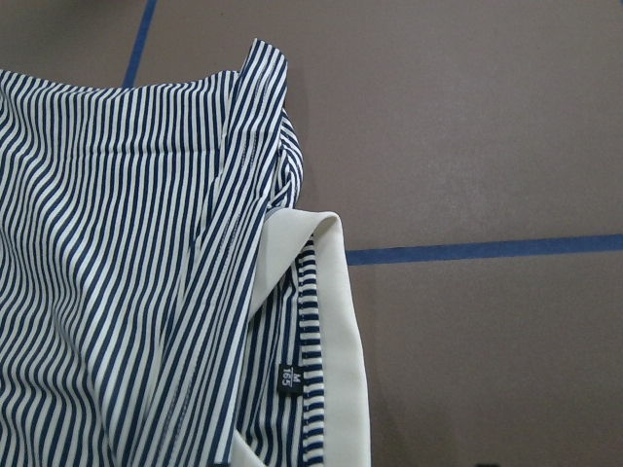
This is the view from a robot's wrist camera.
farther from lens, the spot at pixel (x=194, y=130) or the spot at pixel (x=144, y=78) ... The spot at pixel (x=144, y=78).
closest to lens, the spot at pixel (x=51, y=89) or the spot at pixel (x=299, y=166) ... The spot at pixel (x=299, y=166).
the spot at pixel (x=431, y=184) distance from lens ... 0.29 m.
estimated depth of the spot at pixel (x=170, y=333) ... 0.25 m.
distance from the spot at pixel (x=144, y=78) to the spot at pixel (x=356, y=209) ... 0.22 m.
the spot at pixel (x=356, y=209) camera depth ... 0.28 m.
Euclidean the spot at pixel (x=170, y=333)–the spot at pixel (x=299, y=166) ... 0.13 m.
